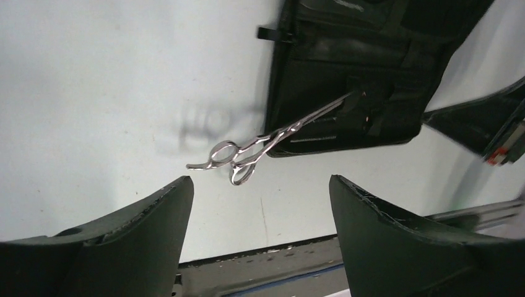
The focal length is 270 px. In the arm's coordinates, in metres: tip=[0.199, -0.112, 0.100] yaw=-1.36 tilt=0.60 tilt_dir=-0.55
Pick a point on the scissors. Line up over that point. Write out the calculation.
Scissors: pixel (243, 166)
Spot straight below the gripper: (214, 127)
Gap right in the image ≈ 0.025 m
Gap up in the image ≈ -0.045 m
Image right, in the arm's axes = (cos(yaw), sin(yaw)) = (cos(-1.36), sin(-1.36)) = (0.209, -0.978)
Image up, in the arm's axes = (-sin(yaw), cos(yaw)) = (0.978, 0.209)
Move = gap right × image right + gap up × image up = 0.025 × (0.209, -0.978) + (-0.045) × (0.978, 0.209) = (-0.039, -0.034) m
New position = tip + move = (0.199, -0.112) + (-0.039, -0.034) = (0.160, -0.146) m
Length of the move = √((-0.039)² + (-0.034)²) = 0.052 m
Already lined up (within 0.02 m)? 0.052 ≥ 0.02, so no
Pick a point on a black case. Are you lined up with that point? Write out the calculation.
Black case: pixel (374, 46)
Spot straight below the gripper: (214, 127)
Gap right in the image ≈ 0.158 m
Gap up in the image ≈ 0.060 m
Image right, in the arm's axes = (cos(yaw), sin(yaw)) = (cos(-1.36), sin(-1.36)) = (0.209, -0.978)
Image up, in the arm's axes = (-sin(yaw), cos(yaw)) = (0.978, 0.209)
Move = gap right × image right + gap up × image up = 0.158 × (0.209, -0.978) + 0.060 × (0.978, 0.209) = (0.092, -0.142) m
New position = tip + move = (0.199, -0.112) + (0.092, -0.142) = (0.291, -0.254) m
Length of the move = √(0.092² + (-0.142)²) = 0.169 m
Lined up (within 0.02 m)? 0.169 ≥ 0.02, so no
